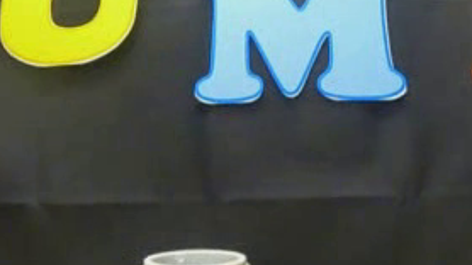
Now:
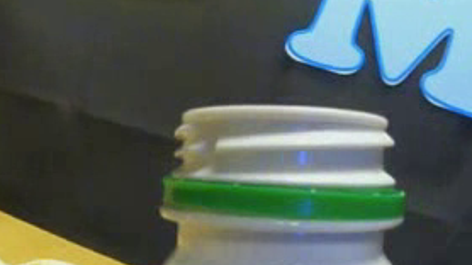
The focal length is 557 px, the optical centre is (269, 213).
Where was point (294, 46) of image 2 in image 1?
[202, 92]
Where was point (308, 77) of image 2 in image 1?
[222, 114]
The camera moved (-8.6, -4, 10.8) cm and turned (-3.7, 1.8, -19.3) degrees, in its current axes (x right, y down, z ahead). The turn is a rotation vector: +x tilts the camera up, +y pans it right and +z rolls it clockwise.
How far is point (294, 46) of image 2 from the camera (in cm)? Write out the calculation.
Same point in image 1: (202, 92)
Lens distortion: too large to triangulate
Depth ≈ 78.4 cm
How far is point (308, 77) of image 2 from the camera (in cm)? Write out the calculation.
Same point in image 1: (222, 114)
Lens distortion: too large to triangulate
Depth ≈ 78.7 cm
